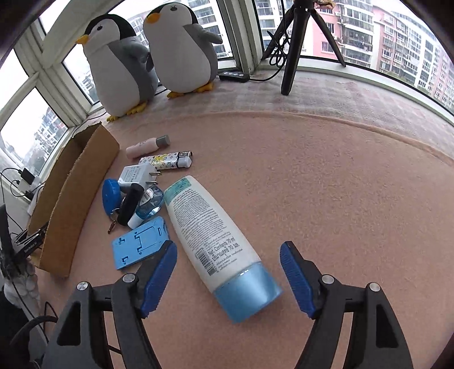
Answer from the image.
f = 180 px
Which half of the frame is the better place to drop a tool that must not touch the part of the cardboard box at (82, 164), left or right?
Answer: Right.
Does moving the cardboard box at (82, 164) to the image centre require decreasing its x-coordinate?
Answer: No.
